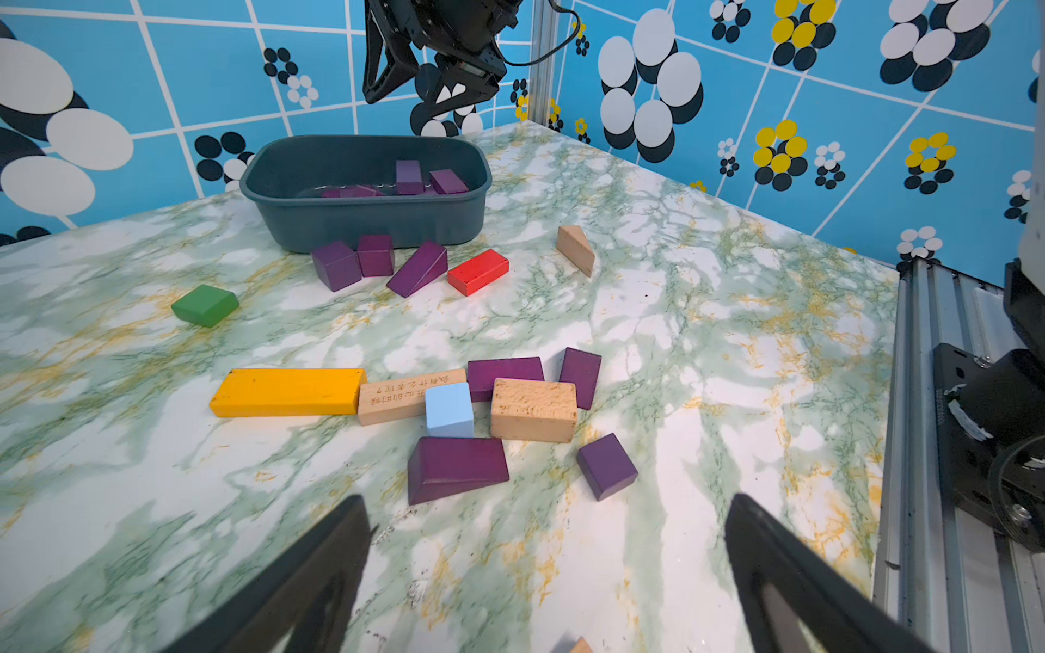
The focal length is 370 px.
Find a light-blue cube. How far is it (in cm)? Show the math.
Position in the image: (448, 400)
Edges: (426, 412), (472, 409)
Size in the image = sqrt((472 - 426)**2 + (412 - 409)**2) = 46 px
True size ~ 3.0 cm
Depth = focal length * true size / size in the image = 370 * 3.0 / 46 = 24.1 cm
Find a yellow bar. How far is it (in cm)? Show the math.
Position in the image: (256, 393)
Edges: (288, 369), (288, 415)
Size in the image = 415 - 369 = 46 px
True size ~ 3.2 cm
Depth = focal length * true size / size in the image = 370 * 3.2 / 46 = 25.7 cm
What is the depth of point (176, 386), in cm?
26.6
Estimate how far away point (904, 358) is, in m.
0.381
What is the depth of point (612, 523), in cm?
23.5
